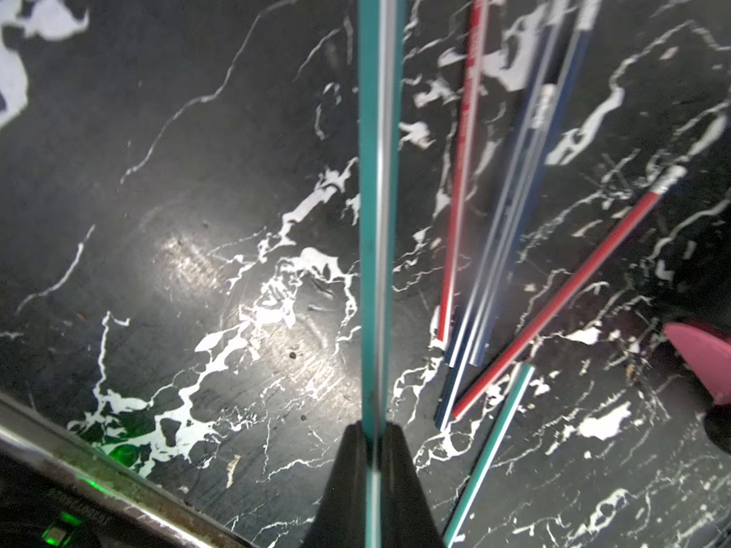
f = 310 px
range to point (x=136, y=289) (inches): 5.9
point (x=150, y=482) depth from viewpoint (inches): 7.0
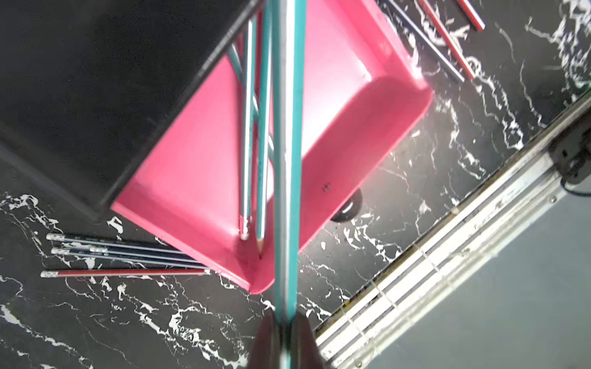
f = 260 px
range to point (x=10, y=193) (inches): 11.0
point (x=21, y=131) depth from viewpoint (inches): 4.2
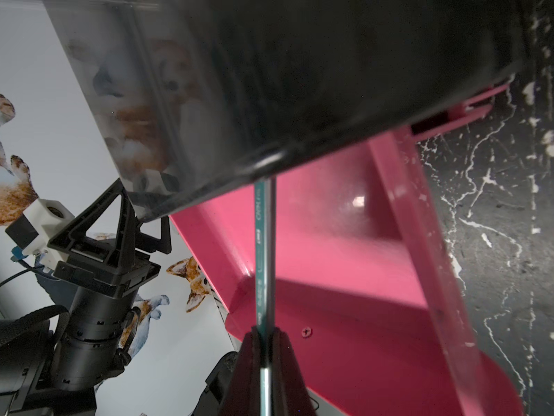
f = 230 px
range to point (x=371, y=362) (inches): 4.4
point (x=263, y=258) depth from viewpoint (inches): 3.1
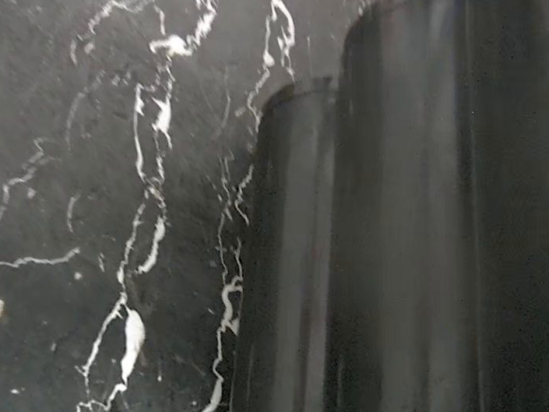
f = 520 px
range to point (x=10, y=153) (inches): 7.9
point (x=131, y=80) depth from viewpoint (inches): 9.6
